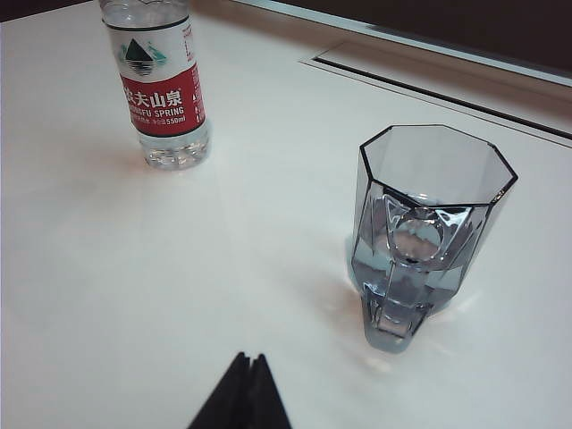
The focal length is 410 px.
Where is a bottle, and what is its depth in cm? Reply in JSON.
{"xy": [149, 31], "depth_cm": 30.3}
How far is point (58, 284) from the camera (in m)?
0.28
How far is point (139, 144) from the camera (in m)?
0.42
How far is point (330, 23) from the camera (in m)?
0.70
